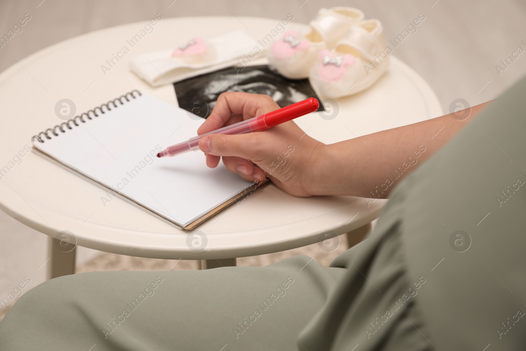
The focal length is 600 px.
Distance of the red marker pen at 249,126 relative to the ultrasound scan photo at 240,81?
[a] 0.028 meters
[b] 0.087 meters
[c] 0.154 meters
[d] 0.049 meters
[c] 0.154 meters
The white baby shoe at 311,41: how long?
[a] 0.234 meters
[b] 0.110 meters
[b] 0.110 meters
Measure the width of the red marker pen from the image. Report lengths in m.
0.011 meters
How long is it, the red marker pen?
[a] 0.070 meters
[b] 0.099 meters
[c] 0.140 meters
[c] 0.140 meters
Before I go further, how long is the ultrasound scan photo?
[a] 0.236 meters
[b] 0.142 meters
[b] 0.142 meters
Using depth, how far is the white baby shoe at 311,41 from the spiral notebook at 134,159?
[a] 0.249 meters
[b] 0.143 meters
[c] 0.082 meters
[a] 0.249 meters
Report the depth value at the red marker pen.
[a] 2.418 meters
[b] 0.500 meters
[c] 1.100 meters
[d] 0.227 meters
[b] 0.500 meters
